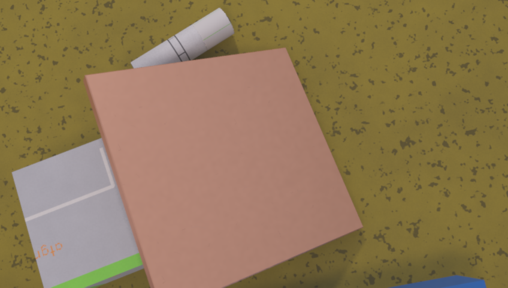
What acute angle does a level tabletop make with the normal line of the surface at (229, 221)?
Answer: approx. 61°
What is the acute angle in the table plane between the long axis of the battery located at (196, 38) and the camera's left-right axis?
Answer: approx. 33°
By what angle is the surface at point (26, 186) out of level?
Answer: approx. 0°
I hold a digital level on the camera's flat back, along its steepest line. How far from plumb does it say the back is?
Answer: approx. 78°
